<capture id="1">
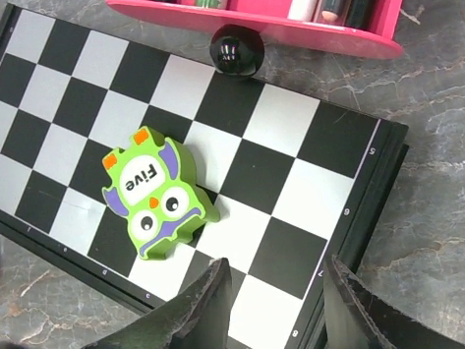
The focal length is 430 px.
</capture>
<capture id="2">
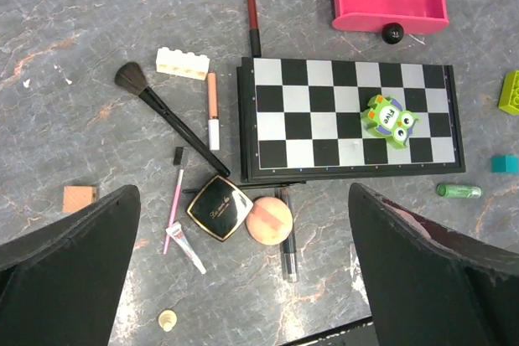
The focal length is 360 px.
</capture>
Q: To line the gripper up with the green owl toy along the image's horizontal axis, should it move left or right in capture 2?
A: right
